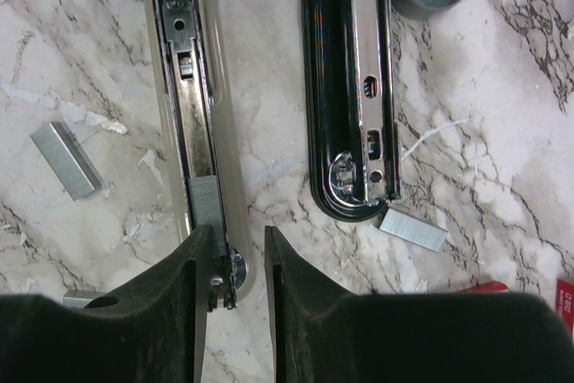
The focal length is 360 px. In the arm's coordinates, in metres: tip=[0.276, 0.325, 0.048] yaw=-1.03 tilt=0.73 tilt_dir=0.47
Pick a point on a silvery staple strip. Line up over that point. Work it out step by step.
Silvery staple strip: pixel (53, 139)
Where the gripper would land: (239, 227)
Offset right in the image ~ -0.085 m
Offset up in the image ~ 0.039 m
Image right, in the arm's axes = (cos(yaw), sin(yaw)) = (cos(-1.03), sin(-1.03)) = (0.515, -0.857)
Image up, in the arm's axes = (-sin(yaw), cos(yaw)) = (0.857, 0.515)
Move = offset right * image right + offset up * image up = -0.085 * (0.515, -0.857) + 0.039 * (0.857, 0.515) = (-0.010, 0.093) m
Target = tip + move = (0.276, 0.325) + (-0.010, 0.093) = (0.266, 0.418) m
Length of the move = sqrt((-0.010)**2 + 0.093**2) = 0.094 m
Lined up before the move (within 0.02 m)? 0.094 >= 0.02, so no
